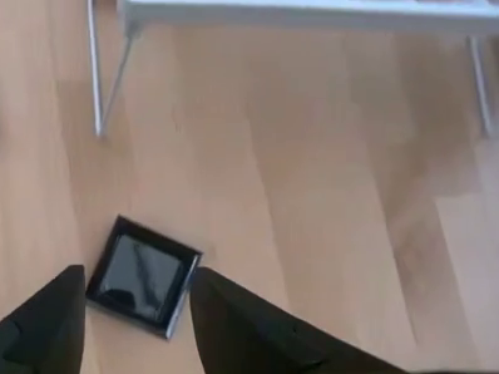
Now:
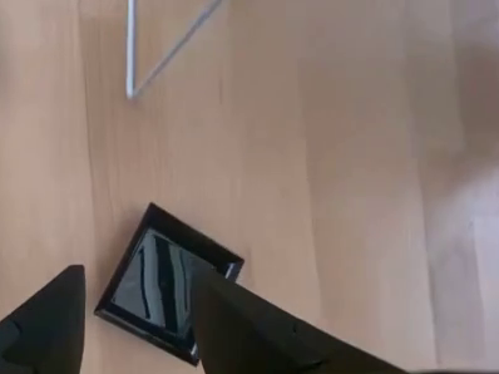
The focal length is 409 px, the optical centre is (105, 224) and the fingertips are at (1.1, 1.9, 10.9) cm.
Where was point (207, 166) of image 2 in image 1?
[168, 180]
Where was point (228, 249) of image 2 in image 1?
[187, 244]
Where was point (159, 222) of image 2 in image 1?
[128, 229]
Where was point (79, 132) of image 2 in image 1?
[61, 168]
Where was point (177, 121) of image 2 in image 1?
[139, 148]
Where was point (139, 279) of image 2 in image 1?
[119, 274]
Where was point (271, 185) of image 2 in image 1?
[227, 189]
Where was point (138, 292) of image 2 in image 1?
[120, 285]
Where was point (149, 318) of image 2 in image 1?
[131, 305]
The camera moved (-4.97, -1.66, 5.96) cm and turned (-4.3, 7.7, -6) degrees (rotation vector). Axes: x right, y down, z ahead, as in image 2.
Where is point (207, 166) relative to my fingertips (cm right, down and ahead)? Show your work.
Match in image 1: (168, 180)
Lens distortion: small
With the camera's turn undone = (168, 180) rotated by (4.3, -7.7, 6) degrees = (119, 153)
Disparity in x = 119 - 207 = -88 px
Pixels from centre = 119 - 105 = 14 px
Depth = (focal length · move right - pixels from centre · move ahead) / disparity = (409 · (-4.97) - 14 · 5.96) / (-88) = (-2032.73 - 83.44) / (-88) = -2116.17 / (-88) = 24.0 cm
Right of the camera = (x - centre x) · depth / focal length = (207 - 105) · 24.0 / 409 = 6.0 cm
Down from the camera = (y - centre y) · depth / focal length = (166 - 224) · 24.0 / 409 = -3.4 cm
From the fingertips = (right, down, depth) - fingertips = (6.0, -3.4, 24.0) - (1.1, 1.9, 10.9) = (4.9, -5.3, 13.1) cm
Between the fingers? no
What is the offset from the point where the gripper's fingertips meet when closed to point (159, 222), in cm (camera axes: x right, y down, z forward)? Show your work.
Match in image 1: (128, 229)
Lens distortion: small
With the camera's turn undone = (128, 229) rotated by (4.3, -7.7, 6) degrees = (74, 198)
Disparity in x = 74 - 159 = -85 px
Pixels from centre = 74 - 105 = -31 px
Depth = (focal length · move right - pixels from centre · move ahead) / disparity = (409 · (-4.97) - (-31) · 5.96) / (-85) = (-2032.73 - (-184.76)) / (-85) = -1847.97 / (-85) = 21.7 cm
Right of the camera = (x - centre x) · depth / focal length = (159 - 105) · 21.7 / 409 = 2.9 cm
Down from the camera = (y - centre y) · depth / focal length = (222 - 224) · 21.7 / 409 = -0.1 cm
From the fingertips = (right, down, depth) - fingertips = (2.9, -0.1, 21.7) - (1.1, 1.9, 10.9) = (1.8, -2.0, 10.8) cm
Between the fingers? no
